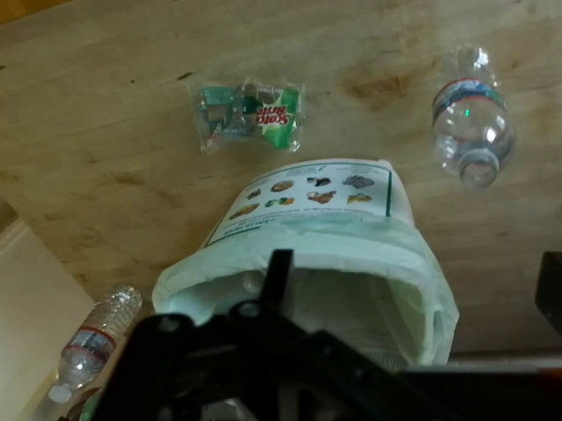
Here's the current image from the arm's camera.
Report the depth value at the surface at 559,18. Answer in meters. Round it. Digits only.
0.40

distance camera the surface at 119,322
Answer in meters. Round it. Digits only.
0.76

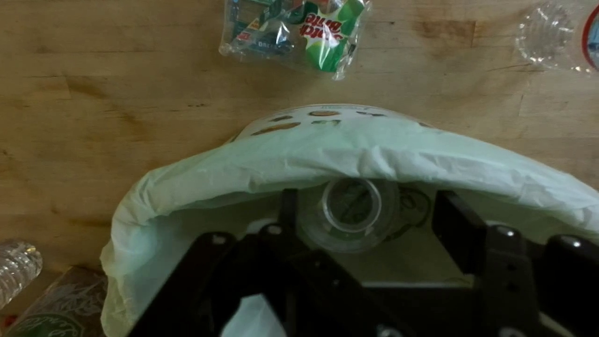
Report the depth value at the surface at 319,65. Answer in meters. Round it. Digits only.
0.31

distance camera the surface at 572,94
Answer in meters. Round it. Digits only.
0.35

